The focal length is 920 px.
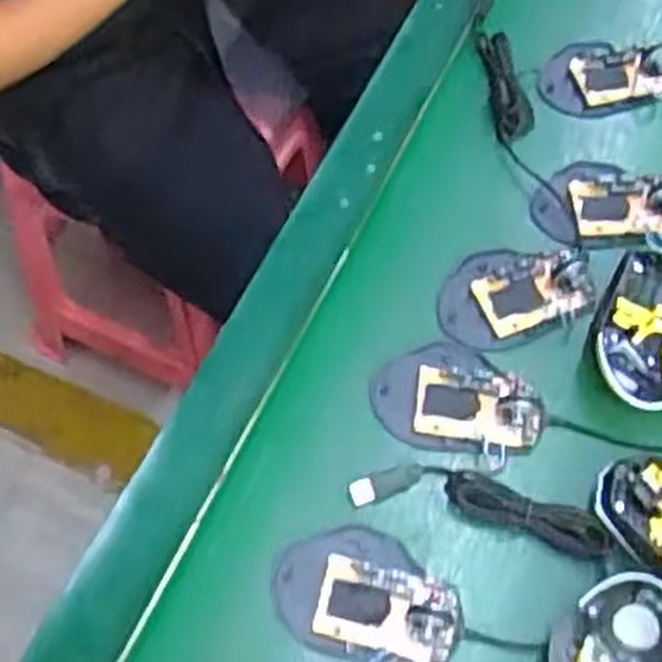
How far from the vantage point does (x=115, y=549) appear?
1.864 feet

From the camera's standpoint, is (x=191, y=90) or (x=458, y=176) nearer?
(x=458, y=176)

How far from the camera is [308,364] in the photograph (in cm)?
62.2

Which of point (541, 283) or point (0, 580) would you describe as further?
point (0, 580)

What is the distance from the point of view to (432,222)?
2.215 feet

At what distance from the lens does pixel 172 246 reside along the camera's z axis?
1.085 meters

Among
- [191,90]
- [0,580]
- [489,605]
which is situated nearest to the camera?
[489,605]

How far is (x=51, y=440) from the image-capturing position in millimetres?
1409

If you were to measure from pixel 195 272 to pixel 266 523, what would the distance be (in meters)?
0.587

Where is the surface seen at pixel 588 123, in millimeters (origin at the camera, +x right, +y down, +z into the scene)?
(201, -162, 714)

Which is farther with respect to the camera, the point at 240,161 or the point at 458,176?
the point at 240,161

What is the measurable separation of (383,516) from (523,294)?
183 mm

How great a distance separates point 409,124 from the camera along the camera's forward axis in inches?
27.88

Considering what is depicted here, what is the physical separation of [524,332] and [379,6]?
56.2cm

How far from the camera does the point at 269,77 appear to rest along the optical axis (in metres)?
1.031

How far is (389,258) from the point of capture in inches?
26.13

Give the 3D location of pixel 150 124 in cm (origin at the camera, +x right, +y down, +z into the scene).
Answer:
(-18.8, -21.6, 95.1)

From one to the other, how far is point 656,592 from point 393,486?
16.0cm

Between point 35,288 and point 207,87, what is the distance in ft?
1.503

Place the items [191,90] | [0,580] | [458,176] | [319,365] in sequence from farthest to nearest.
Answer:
[0,580] > [191,90] > [458,176] > [319,365]

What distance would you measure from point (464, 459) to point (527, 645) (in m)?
0.114

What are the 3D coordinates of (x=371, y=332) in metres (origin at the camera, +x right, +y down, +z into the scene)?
(0.028, 0.000, 0.632)

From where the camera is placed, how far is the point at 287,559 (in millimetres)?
564
